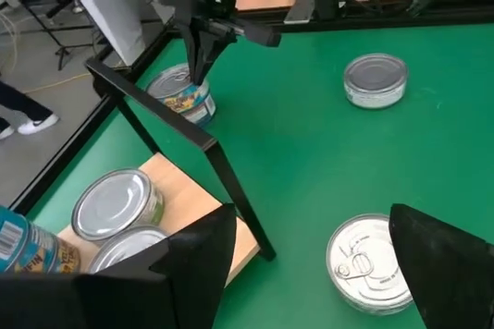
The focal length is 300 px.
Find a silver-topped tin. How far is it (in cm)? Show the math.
Position in the image: (363, 264)
Opposite edges: (350, 219), (379, 314)
Apparent size = sqrt((379 - 350)**2 + (314 - 219)**2) = 99 px
Actual size ~ 8.5 cm
Depth = focal length * actual size / apparent size = 300 * 8.5 / 99 = 25.8 cm
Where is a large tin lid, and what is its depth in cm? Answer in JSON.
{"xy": [111, 202], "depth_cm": 30.5}
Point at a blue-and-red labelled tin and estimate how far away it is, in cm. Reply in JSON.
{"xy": [23, 249], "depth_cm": 24.9}
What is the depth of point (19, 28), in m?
3.30
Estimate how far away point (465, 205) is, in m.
0.31
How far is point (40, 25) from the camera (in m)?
3.20
